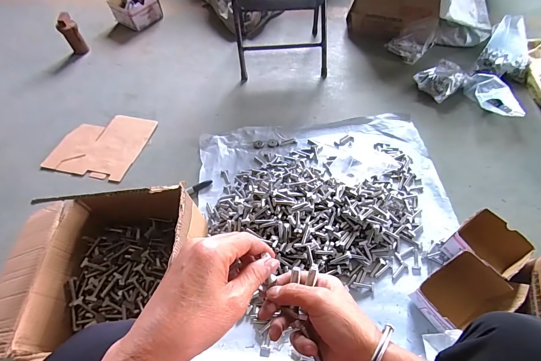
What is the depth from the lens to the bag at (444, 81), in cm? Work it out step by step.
Opposite edges: (422, 92), (459, 66)
Actual size across the view: about 16.0 cm
Apparent size = sqrt((459 - 422)^2 + (92 - 66)^2) = 45 px
Focal length: about 300 px
Depth = focal length * actual size / apparent size = 300 * 16.0 / 45 = 106.7 cm
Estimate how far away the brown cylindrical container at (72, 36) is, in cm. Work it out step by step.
Opposite edges: (58, 14), (86, 54)
Actual size across the view: about 18.3 cm
Apparent size = sqrt((86 - 58)^2 + (54 - 14)^2) = 49 px
Depth = focal length * actual size / apparent size = 300 * 18.3 / 49 = 112.0 cm
